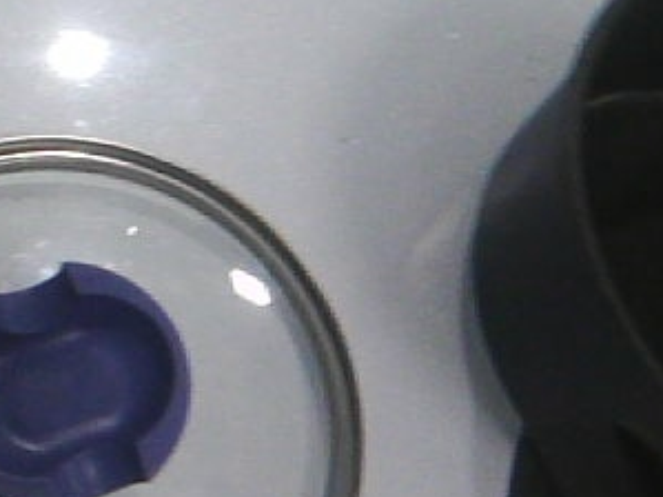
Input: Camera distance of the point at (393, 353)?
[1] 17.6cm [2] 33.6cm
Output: 2
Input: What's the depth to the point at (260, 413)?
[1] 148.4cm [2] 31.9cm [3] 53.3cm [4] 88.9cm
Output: 2
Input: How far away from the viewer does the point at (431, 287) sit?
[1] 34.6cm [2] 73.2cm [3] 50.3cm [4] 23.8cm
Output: 1
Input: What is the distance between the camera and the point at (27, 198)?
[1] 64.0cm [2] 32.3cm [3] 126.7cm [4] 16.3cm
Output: 2
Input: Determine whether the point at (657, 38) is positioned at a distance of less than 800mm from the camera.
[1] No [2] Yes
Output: 2
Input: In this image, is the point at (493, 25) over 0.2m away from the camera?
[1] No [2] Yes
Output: 2
